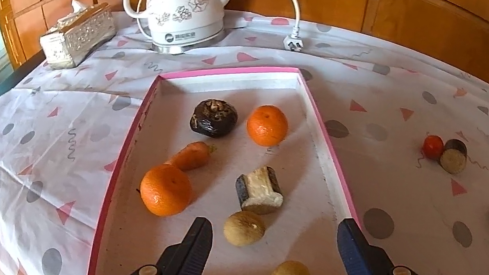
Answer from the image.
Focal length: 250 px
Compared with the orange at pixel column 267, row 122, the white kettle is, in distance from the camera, farther.
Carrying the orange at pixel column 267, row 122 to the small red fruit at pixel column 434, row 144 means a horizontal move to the right in the frame.
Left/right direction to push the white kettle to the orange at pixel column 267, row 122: right.
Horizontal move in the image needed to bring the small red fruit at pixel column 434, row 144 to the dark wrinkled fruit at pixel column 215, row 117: left.
